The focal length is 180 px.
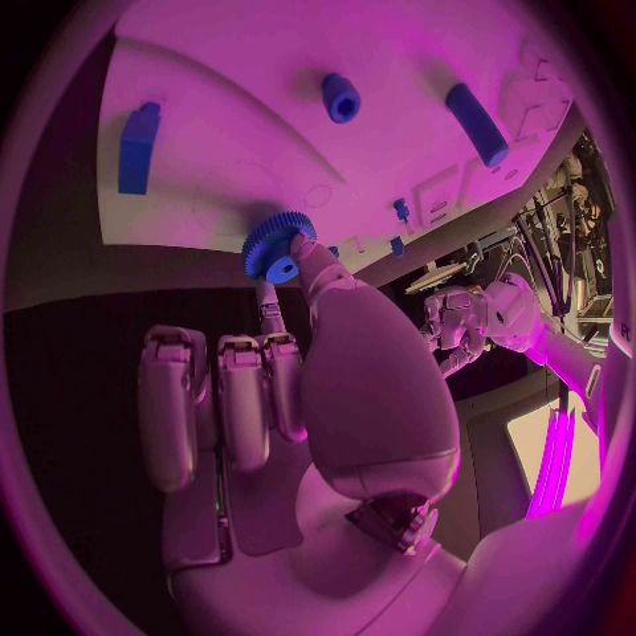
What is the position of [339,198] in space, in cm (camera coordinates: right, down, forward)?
(2.3, -8.2, 13.9)

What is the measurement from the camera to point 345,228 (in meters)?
0.19

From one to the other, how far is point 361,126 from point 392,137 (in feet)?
0.08

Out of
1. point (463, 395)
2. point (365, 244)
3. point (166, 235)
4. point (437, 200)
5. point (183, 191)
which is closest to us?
point (183, 191)

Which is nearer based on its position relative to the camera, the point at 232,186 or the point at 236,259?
the point at 232,186

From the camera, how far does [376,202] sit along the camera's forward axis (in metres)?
0.16

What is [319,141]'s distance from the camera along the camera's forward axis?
0.244 ft

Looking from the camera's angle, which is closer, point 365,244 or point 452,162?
point 452,162

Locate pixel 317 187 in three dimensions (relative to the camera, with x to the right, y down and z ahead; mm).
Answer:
(3, -78, 120)

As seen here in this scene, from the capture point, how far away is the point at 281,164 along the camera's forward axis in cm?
9.2

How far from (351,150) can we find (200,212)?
0.10 meters

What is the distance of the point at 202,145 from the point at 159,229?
65 mm

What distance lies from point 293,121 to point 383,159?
70 mm

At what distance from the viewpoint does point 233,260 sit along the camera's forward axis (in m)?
0.18

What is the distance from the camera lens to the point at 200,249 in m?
0.14

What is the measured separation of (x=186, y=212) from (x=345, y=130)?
0.10 metres

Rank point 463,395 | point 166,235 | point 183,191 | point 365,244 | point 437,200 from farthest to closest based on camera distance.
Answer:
point 463,395 > point 365,244 > point 437,200 > point 166,235 > point 183,191

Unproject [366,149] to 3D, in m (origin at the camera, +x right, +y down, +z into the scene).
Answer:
(0.032, -0.081, 0.087)

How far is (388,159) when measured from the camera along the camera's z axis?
99mm

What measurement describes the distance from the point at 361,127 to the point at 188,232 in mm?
128

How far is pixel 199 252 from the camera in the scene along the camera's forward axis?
14.0 cm

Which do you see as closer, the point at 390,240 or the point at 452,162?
the point at 452,162

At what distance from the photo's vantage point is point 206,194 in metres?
0.09
